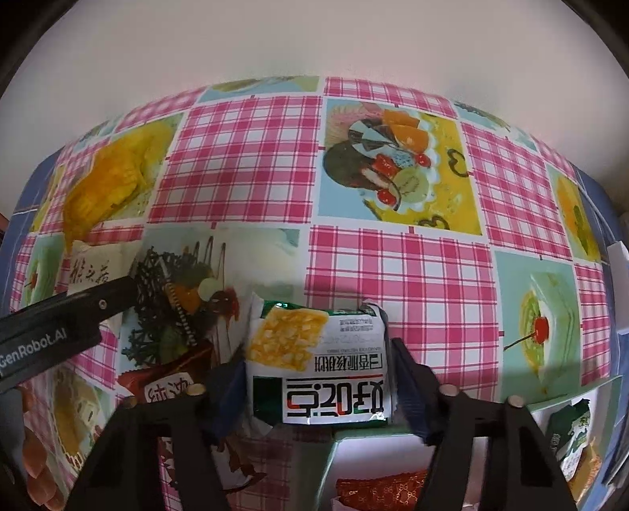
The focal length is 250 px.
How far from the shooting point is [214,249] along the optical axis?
144mm

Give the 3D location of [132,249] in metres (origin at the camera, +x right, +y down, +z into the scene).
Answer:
(-0.133, -0.008, 0.144)

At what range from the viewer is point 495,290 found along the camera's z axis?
0.425 ft

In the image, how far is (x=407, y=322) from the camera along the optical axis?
125mm

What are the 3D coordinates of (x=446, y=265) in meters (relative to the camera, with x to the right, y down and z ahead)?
(0.082, 0.005, 0.137)

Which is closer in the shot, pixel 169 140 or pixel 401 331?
pixel 401 331

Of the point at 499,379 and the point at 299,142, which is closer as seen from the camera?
the point at 499,379

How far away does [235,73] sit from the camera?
0.645 ft

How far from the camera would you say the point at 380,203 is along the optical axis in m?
0.152

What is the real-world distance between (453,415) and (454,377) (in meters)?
0.069

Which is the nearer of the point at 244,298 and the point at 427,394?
the point at 427,394

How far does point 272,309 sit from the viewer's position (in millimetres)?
106

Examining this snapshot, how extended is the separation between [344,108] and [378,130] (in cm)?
3.5

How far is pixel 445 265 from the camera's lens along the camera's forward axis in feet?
0.448

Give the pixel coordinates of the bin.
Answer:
(575, 395)

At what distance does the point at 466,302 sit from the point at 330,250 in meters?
0.090

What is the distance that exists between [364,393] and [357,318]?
3.3cm

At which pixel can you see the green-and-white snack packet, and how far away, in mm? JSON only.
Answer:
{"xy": [321, 363], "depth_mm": 94}

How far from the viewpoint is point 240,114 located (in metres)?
0.181
